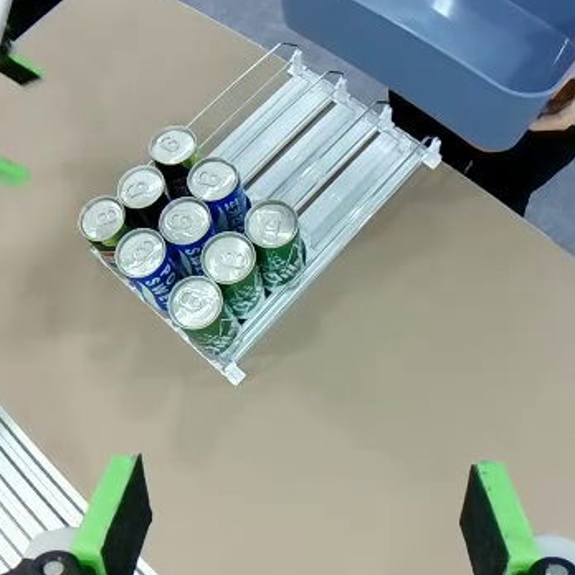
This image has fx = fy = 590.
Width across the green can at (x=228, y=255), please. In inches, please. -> I'd put it at 1.7 in.
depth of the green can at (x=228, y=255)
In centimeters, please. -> I'd say 55.4 cm.
